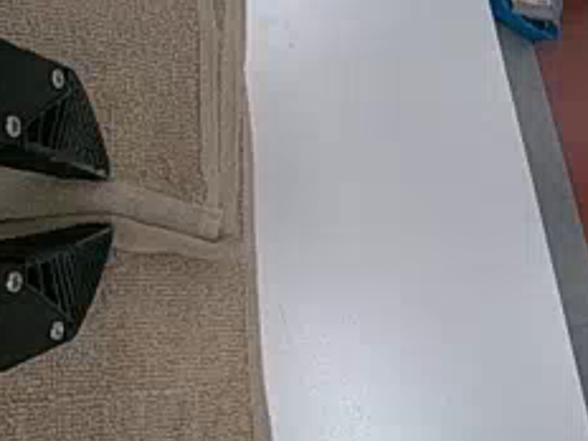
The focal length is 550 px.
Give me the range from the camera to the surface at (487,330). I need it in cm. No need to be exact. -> Its depth is about 34 centimeters.
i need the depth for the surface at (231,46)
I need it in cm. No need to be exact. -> Roughly 26 centimeters.
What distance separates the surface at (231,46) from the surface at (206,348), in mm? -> Straight line: 142 millimeters.
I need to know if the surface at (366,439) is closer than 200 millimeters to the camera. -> nope
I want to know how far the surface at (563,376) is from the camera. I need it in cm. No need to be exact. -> That's 37 centimeters.
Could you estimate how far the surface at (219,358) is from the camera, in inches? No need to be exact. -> The camera is 10 inches from the surface at (219,358).
